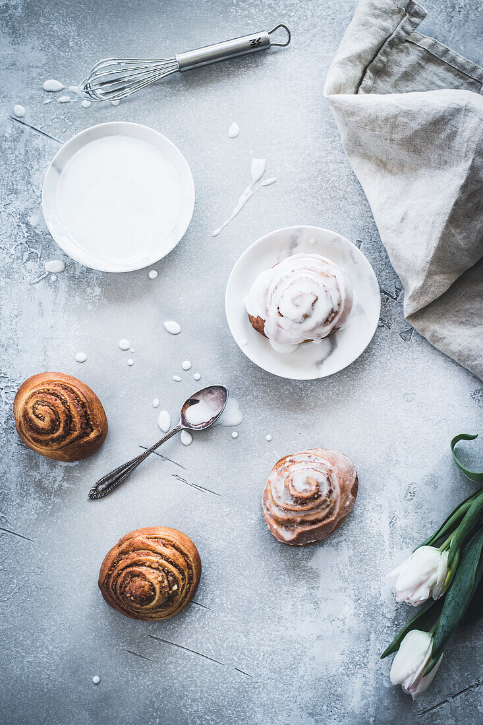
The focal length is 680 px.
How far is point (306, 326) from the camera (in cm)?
49.3
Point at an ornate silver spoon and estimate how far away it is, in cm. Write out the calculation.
Pixel: (188, 421)
Endpoints: (90, 498), (226, 389)
Size in pixels = sqrt((226 - 90)^2 + (498 - 389)^2) = 174 px
Real size ≈ 13.6 cm
Depth = focal length * real size / size in pixels = 680 * 13.6 / 174 = 53.1 cm
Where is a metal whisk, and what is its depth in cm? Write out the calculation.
Pixel: (158, 68)
Endpoints: (80, 88), (288, 33)
Size in pixels = sqrt((288 - 80)^2 + (88 - 33)^2) = 215 px
Real size ≈ 17.3 cm
Depth = focal length * real size / size in pixels = 680 * 17.3 / 215 = 54.7 cm
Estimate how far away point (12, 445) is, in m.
0.542
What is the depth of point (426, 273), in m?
0.501
